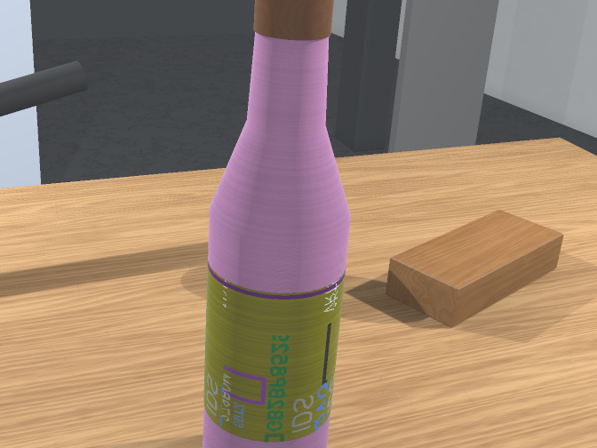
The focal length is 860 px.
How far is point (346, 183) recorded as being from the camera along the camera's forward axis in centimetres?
76.9

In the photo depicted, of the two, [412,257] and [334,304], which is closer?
[334,304]

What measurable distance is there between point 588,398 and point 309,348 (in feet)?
0.702

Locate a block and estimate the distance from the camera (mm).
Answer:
[473, 266], 571 mm

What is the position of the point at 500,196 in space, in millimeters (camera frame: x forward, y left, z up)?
(766, -179, 24)

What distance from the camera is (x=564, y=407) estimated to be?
0.485 metres

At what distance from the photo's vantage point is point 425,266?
0.566 metres

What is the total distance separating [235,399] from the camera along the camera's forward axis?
0.372m

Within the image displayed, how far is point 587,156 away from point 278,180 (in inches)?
24.68

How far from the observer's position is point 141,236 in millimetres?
643

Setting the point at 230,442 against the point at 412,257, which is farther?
the point at 412,257

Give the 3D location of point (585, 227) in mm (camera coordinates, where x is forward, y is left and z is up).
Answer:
(718, -238, -3)

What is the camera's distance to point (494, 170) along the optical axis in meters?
0.827

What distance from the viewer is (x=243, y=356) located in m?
0.361

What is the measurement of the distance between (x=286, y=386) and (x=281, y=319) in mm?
34

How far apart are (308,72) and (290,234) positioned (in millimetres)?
63

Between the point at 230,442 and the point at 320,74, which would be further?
the point at 230,442

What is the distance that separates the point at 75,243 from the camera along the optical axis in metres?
0.626
